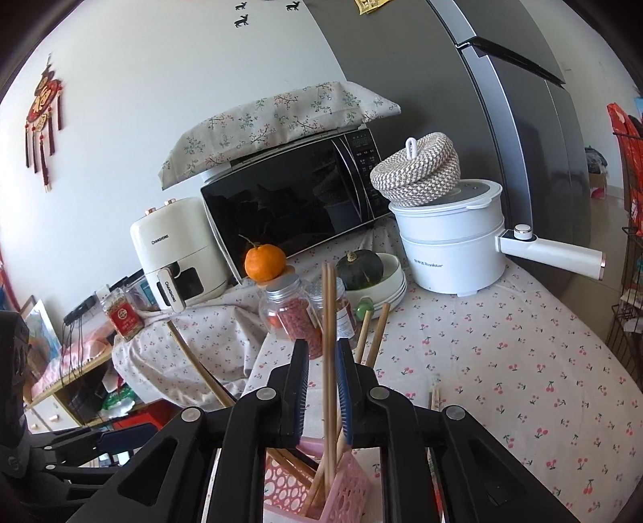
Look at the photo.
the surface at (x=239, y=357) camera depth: 62.8cm
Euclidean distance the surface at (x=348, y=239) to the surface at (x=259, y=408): 62.6cm
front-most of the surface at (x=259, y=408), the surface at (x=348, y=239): the surface at (x=259, y=408)
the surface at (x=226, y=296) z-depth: 60.9cm
